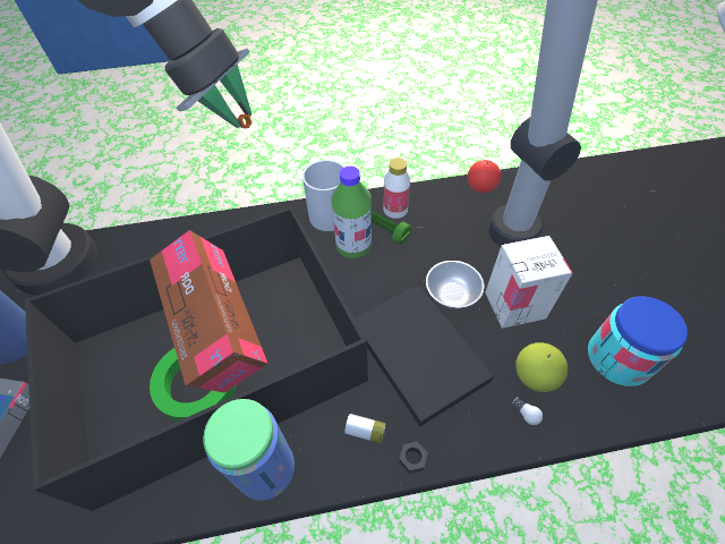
1. i need the depth for the bolt seen at [387, 226]
Reply in plain English.
Looks like 80.1 centimeters.
2. Which is further off, the jar seen at [249, 449] or the box seen at [527, 281]? Reply in plain English.
The box, it's more distant.
3. Estimate the true distance between the bottle seen at [397, 188] and the jar seen at [249, 449]. Reply in plain English.
Around 49.3 centimeters, point to point.
4. Could you estimate how far the spot at [19, 354] is from the camera? Reply in plain English.
About 68.5 centimeters from the camera.
5. the bottle seen at [397, 188] further than 100 centimeters from cam
nope
6. Estimate depth: the spot at [112, 320]. Reply in plain English.
Looks like 70.1 centimeters.
7. Is the spot at [158, 464] further back in the scene than the spot at [555, 220]?
nope
